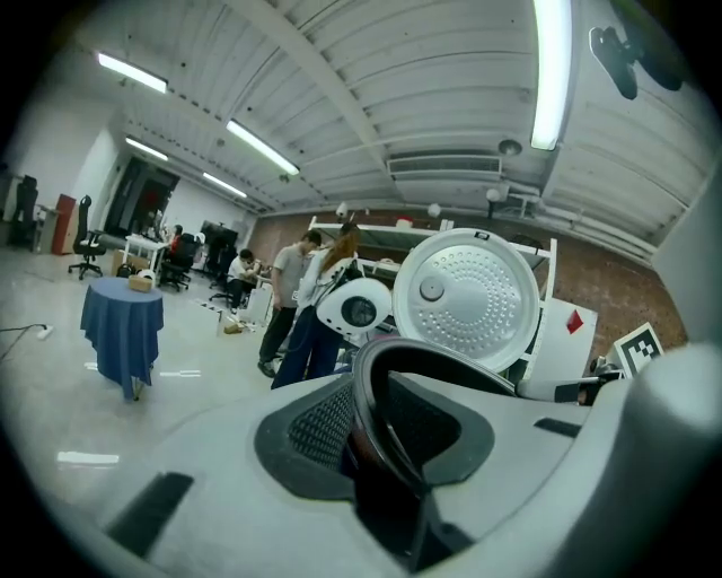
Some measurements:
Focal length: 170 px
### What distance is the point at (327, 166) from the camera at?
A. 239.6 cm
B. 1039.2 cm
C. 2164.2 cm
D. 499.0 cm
A.

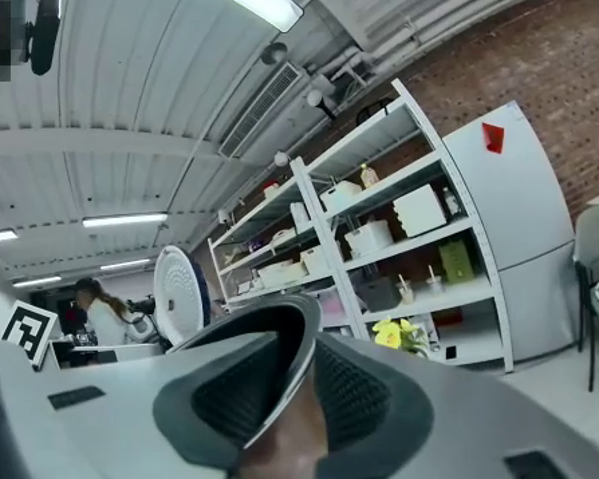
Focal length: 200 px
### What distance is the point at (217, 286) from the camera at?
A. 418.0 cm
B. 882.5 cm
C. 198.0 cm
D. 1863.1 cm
A.

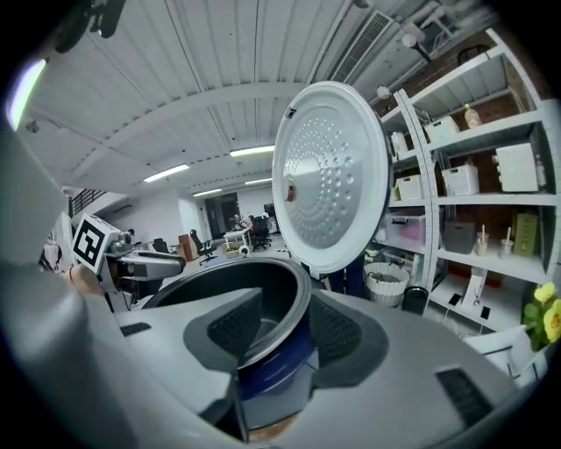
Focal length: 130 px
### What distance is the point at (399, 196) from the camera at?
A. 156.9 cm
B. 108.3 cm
B.

